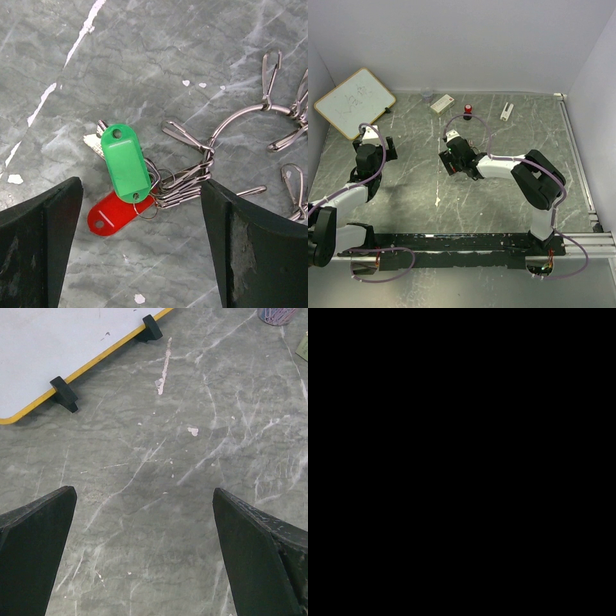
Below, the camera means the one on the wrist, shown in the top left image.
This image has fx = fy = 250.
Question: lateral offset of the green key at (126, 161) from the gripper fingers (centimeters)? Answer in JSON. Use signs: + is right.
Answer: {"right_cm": -1.1}

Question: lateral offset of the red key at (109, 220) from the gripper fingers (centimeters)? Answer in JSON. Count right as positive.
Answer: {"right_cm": -2.3}

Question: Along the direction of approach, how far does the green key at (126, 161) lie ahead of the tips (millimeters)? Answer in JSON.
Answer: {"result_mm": 6}

